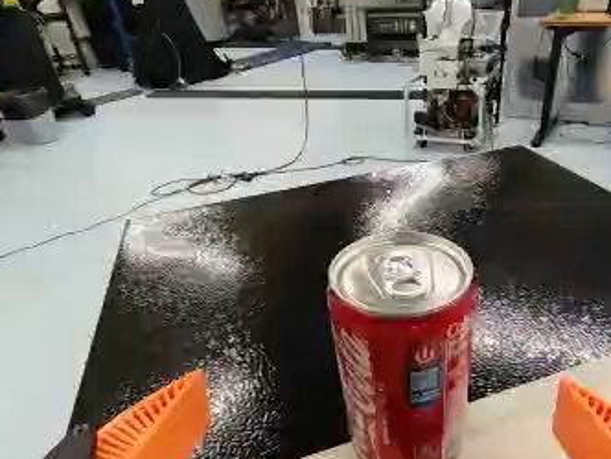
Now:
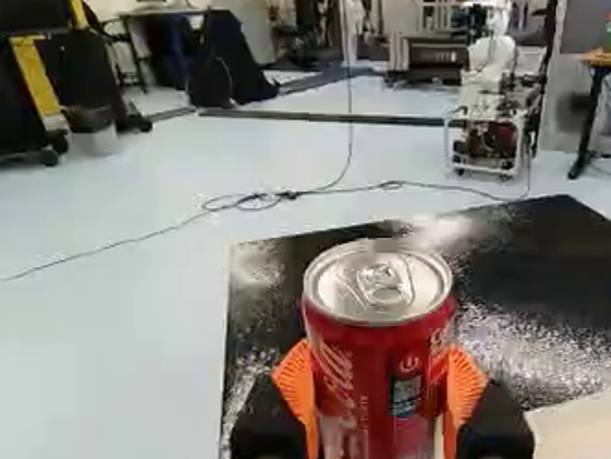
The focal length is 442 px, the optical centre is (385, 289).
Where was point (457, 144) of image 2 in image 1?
[418, 115]
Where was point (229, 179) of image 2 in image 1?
[179, 163]
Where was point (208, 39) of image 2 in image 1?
[152, 15]
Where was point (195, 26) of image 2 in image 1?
[137, 1]
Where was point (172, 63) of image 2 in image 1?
[113, 42]
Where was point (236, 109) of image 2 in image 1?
[186, 89]
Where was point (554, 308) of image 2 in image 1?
[506, 272]
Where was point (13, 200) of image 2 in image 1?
out of view
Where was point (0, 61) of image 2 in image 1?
out of view
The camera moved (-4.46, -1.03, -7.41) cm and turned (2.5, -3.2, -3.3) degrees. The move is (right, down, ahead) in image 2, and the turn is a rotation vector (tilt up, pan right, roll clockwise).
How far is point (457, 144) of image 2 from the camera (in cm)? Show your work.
Match in image 1: (418, 115)
Lens distortion: small
Without the rotation = (418, 115) rotated by (-2.5, 3.2, 3.3) degrees = (452, 139)
Parallax in x = 452 - 457 = -5 px, too small to triangulate
Depth by eye ~ 305.0 cm
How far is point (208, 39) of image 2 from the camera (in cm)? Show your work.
Match in image 1: (152, 15)
Lens distortion: small
Without the rotation = (152, 15) rotated by (-2.5, 3.2, 3.3) degrees = (203, 36)
Parallax in x = 203 - 208 = -5 px, too small to triangulate
Depth by eye ~ 485.5 cm
